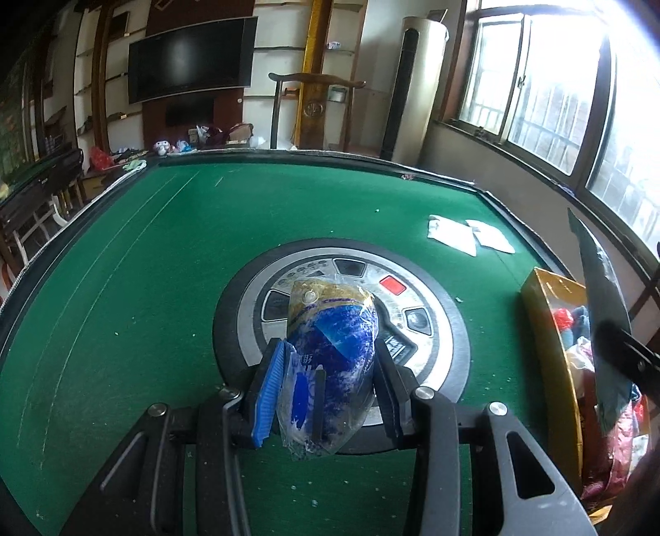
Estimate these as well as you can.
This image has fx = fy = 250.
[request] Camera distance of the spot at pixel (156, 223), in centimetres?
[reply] around 27.2 cm
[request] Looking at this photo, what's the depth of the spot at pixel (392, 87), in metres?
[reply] around 1.736 m
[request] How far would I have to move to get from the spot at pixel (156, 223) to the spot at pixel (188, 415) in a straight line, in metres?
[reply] around 0.294 m
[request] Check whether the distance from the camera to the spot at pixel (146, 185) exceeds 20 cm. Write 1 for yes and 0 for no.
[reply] 1
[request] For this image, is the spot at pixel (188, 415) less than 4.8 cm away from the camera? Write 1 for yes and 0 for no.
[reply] 0
